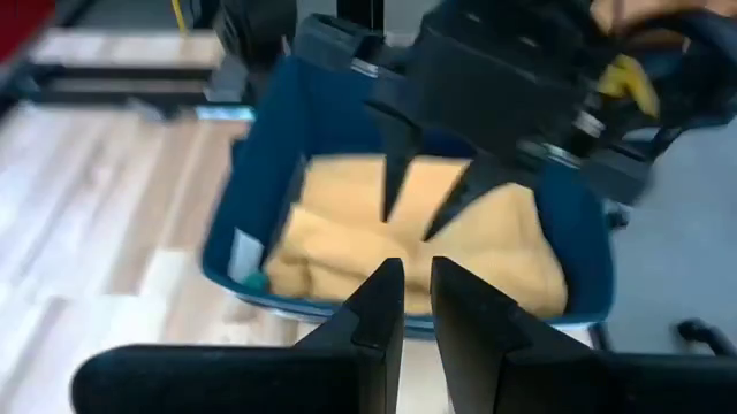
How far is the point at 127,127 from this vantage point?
1.676 ft

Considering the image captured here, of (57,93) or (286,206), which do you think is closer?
(286,206)

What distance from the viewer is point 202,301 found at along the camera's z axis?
1.216ft

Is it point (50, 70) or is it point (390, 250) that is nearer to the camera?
point (390, 250)

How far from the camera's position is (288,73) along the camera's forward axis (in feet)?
1.25

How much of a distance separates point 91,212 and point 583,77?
501 mm

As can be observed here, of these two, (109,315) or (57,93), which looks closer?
(109,315)

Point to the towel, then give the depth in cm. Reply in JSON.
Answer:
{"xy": [346, 247], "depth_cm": 33.4}

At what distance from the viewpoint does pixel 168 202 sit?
43.6 centimetres

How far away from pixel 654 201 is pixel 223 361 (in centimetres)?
171.7

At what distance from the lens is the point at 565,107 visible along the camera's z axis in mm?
160

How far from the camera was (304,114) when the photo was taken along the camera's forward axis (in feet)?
1.38

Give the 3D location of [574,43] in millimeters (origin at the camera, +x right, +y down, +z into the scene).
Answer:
(86, -72, 158)

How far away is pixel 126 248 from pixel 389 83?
367mm

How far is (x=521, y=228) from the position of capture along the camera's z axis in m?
0.33

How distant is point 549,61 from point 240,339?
1.103ft

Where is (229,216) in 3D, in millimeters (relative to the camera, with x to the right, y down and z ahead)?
(-112, 5, 293)

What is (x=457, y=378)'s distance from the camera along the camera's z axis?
0.08m
